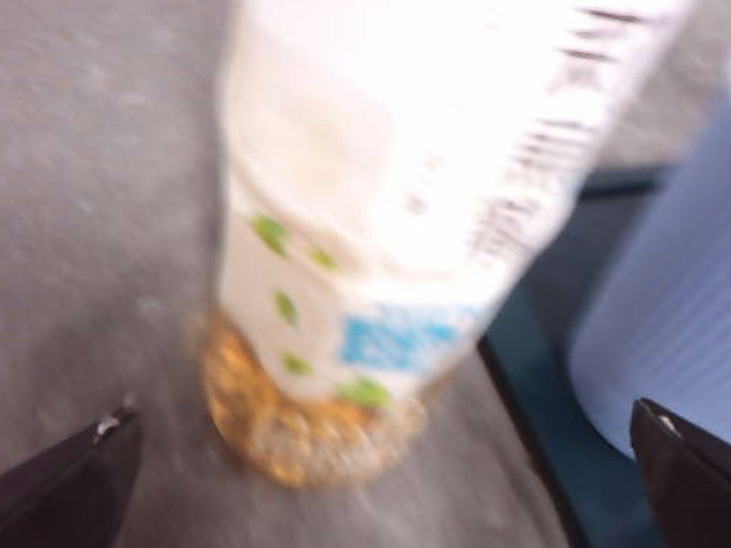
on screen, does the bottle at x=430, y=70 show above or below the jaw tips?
Above.
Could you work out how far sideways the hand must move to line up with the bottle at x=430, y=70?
Right: 0.004 metres.
